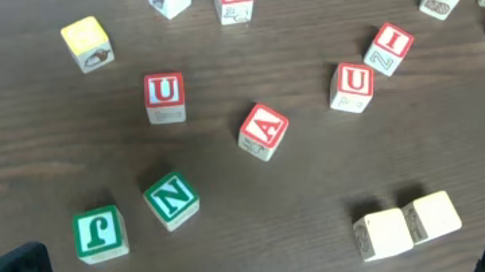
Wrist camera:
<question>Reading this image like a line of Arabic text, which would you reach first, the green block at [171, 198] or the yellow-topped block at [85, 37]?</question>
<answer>the green block</answer>
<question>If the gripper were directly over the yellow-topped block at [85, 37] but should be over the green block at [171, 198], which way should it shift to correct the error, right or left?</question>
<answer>right</answer>
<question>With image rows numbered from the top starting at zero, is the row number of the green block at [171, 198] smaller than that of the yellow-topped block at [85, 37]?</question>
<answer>no</answer>
